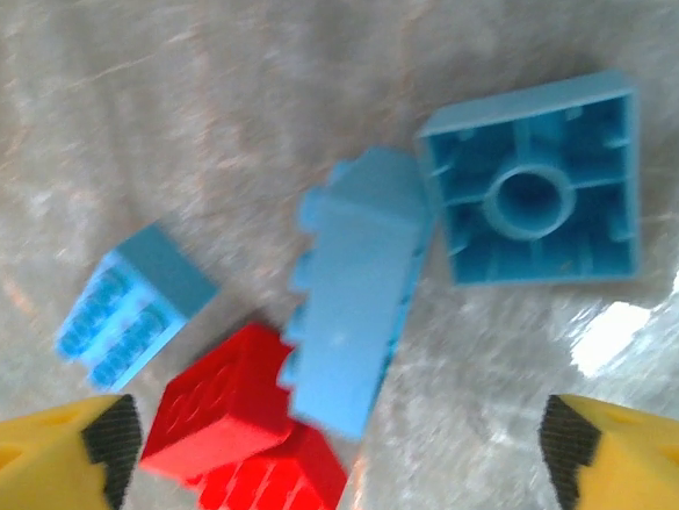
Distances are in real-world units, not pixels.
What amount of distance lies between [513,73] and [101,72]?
4.28 inches

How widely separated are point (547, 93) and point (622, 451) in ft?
0.192

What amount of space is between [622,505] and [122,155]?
146 millimetres

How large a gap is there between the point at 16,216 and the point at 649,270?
0.209 metres

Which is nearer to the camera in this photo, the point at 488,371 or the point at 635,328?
the point at 635,328

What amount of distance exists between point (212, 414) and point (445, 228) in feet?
0.295

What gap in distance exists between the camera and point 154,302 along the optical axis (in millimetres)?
136

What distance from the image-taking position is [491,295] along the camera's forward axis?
11.5cm

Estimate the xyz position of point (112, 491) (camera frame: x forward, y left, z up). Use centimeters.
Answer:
(8.4, 4.2, -4.4)

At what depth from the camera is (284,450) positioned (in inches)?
6.22

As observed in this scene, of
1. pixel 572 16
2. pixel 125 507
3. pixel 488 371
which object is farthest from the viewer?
pixel 125 507

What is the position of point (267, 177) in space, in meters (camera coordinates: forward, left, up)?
(0.122, 0.019, 0.021)

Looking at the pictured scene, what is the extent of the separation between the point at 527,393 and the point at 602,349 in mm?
25

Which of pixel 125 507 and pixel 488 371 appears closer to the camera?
pixel 488 371

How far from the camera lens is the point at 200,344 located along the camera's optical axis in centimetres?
17.1

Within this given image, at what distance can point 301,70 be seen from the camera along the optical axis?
0.341 ft

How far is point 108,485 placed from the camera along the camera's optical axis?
0.273 ft

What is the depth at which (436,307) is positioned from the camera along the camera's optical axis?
0.123 m

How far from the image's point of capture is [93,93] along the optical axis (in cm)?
13.0

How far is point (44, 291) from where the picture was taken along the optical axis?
194 millimetres

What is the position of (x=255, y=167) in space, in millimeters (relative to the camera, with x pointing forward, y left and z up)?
(122, 23, 24)

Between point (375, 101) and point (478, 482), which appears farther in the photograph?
point (478, 482)

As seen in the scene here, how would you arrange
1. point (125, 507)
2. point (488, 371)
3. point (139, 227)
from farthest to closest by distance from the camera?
point (125, 507) → point (139, 227) → point (488, 371)
